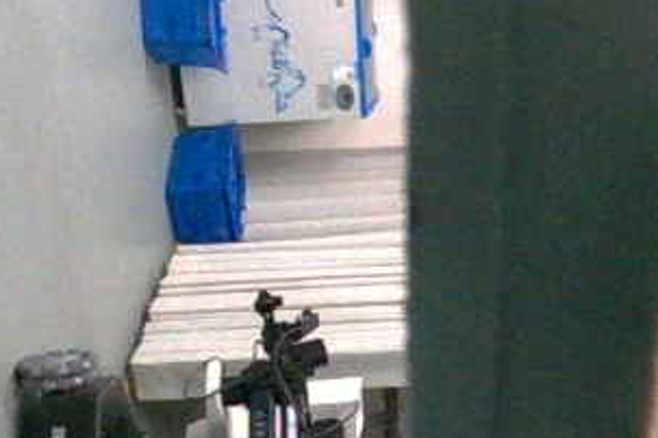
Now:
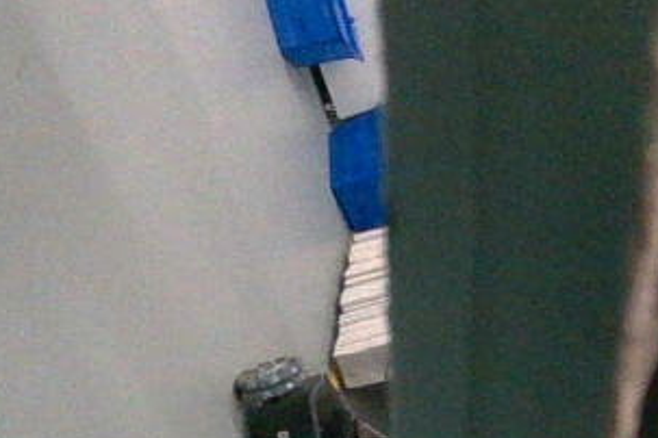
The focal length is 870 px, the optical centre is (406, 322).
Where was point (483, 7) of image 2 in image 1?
on the gripper
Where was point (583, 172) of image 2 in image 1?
on the gripper
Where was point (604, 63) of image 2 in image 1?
on the gripper
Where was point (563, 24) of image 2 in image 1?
on the gripper
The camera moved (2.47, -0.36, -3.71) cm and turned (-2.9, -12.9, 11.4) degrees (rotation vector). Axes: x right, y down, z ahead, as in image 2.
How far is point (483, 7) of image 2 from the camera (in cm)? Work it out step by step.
Match in image 1: it moves with the camera, so can't triangulate
Depth ≈ 4.2 cm
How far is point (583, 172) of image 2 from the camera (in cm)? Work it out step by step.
Match in image 1: it moves with the camera, so can't triangulate
Depth ≈ 4.4 cm
